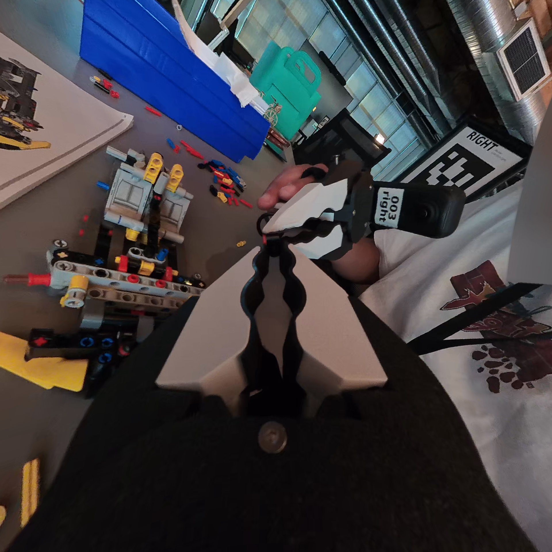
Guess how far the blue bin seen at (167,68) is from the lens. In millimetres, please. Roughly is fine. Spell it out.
Three hundred forty-six millimetres
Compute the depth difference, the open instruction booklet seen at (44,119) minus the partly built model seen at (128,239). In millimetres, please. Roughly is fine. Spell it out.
Thirty-four millimetres
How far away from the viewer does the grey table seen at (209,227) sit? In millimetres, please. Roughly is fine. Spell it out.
Two hundred seventy-nine millimetres
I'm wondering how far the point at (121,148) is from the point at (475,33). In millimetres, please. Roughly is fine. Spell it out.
Four thousand two hundred forty-seven millimetres
